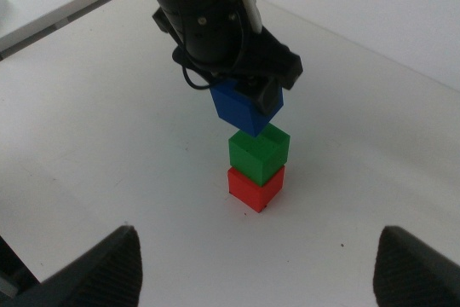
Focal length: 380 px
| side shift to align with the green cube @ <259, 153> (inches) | 0.7 to the right |
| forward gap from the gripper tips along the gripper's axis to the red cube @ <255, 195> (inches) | 12.1 |
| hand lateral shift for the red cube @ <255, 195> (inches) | 0.6 to the right |
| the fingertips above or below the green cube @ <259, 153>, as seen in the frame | below |
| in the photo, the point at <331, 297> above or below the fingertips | below |
